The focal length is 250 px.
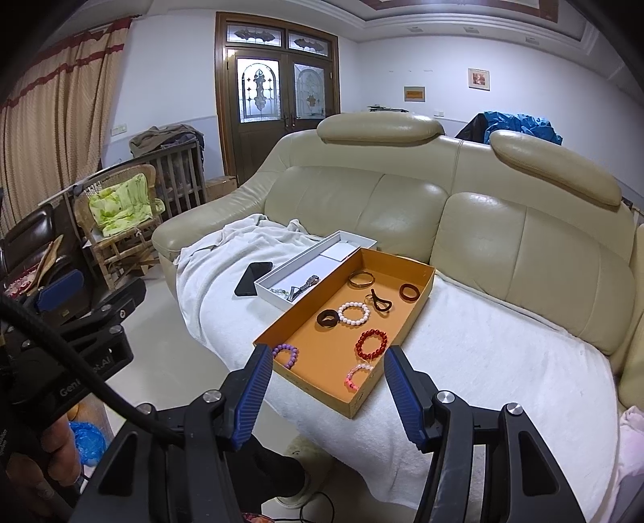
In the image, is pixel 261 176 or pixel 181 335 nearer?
pixel 181 335

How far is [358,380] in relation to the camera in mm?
384

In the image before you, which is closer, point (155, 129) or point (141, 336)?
point (141, 336)

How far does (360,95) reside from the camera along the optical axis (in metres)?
3.722

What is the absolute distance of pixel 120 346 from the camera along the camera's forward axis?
8.7 centimetres

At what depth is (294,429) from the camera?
0.666 metres

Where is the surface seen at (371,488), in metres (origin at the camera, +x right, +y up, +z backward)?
(0.080, -0.356, -0.312)

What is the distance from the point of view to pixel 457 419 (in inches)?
2.78

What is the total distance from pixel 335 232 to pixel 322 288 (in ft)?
0.944

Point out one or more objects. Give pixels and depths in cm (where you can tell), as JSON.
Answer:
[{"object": "orange tray", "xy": [422, 295], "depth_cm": 46.0}, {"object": "silver watch", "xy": [308, 282]}, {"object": "gold bangle", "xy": [361, 278]}, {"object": "long white box", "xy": [290, 273], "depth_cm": 64.6}]

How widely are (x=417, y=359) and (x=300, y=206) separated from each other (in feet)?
2.308

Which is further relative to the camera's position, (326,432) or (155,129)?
(155,129)

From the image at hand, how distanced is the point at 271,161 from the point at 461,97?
11.636 feet

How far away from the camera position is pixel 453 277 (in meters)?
0.608

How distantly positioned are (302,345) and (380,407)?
0.188m

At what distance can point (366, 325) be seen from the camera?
47.9 cm

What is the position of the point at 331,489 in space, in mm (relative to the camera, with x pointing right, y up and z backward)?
(17, -545, -487)

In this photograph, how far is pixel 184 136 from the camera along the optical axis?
151.1cm
